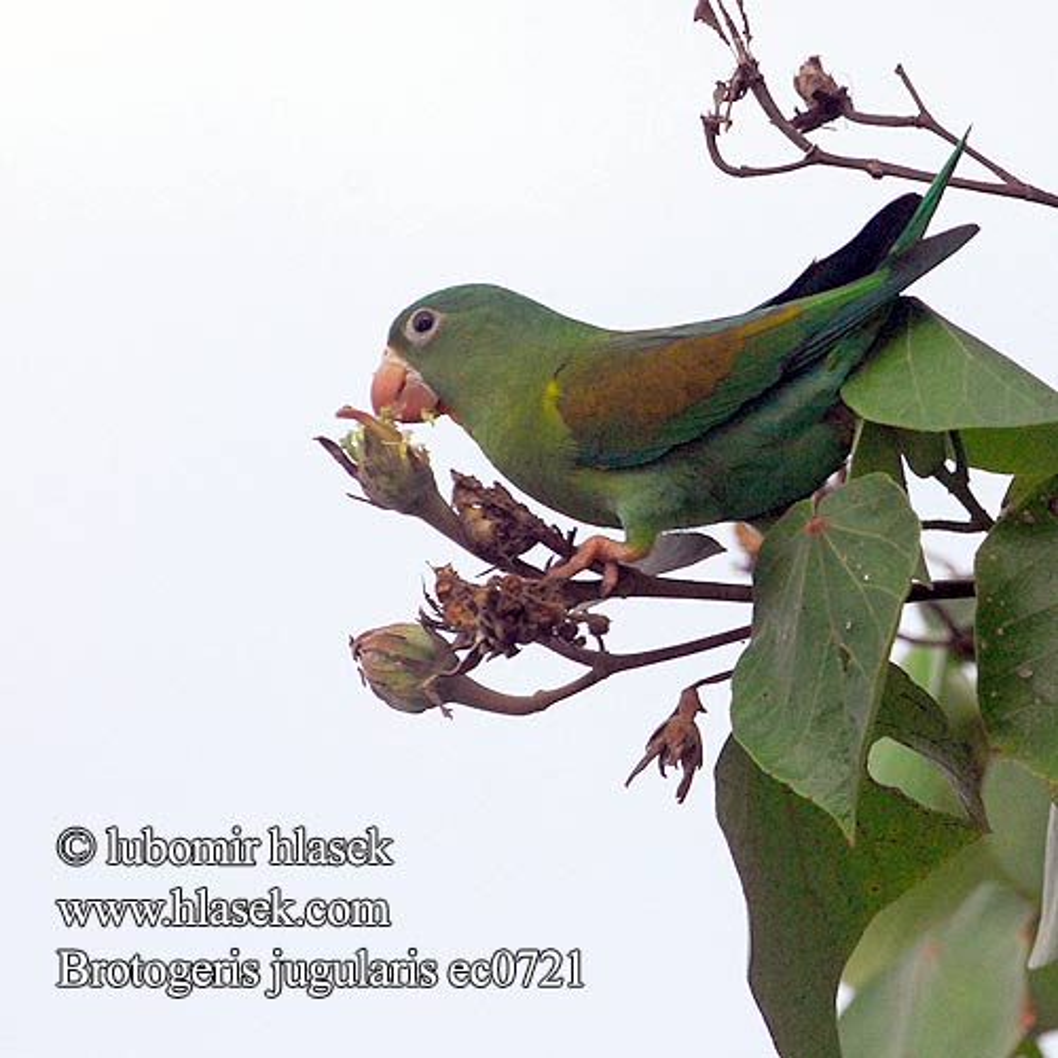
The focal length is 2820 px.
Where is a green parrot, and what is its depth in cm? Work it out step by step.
Location: (663, 390)
Edge pixels: (379, 411), (976, 229)
Size in the image = √((976 − 379)² + (411 − 229)²) = 624 px
Physical size ≈ 17.3 cm
Depth = focal length × physical size ÷ size in the image = 2820 × 17.3 ÷ 624 = 78.2 cm
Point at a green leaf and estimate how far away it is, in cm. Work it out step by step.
Location: (826, 640)
Edge pixels: (796, 788), (855, 479)
Size in the image = √((855 − 796)² + (788 − 479)²) = 315 px
Physical size ≈ 7.4 cm
Depth = focal length × physical size ÷ size in the image = 2820 × 7.4 ÷ 315 = 66.2 cm
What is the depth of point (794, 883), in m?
0.730
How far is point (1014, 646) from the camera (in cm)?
67.1
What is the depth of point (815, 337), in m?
0.759
